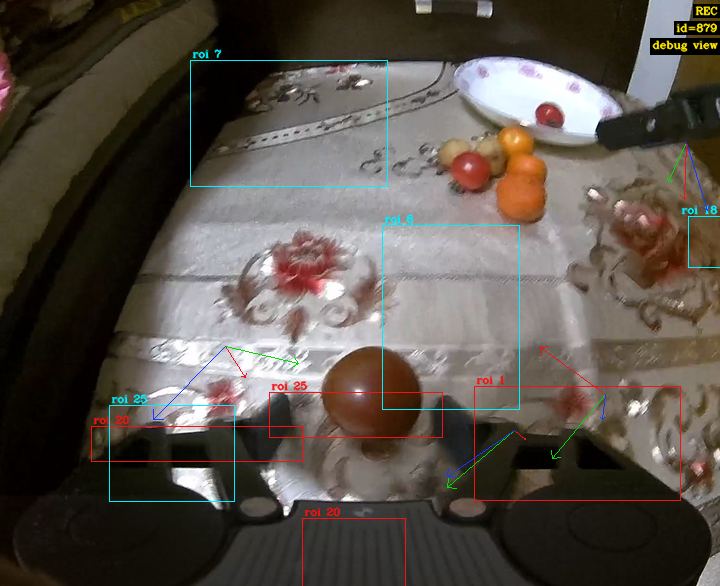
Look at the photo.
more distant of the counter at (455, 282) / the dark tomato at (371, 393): counter
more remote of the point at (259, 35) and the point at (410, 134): point at (259, 35)
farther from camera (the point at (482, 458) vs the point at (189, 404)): point at (189, 404)
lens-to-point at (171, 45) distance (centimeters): 26
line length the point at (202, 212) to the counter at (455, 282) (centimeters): 20
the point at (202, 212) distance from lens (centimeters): 26
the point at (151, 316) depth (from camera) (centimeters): 20
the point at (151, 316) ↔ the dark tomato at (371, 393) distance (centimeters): 16
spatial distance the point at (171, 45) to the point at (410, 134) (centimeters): 26
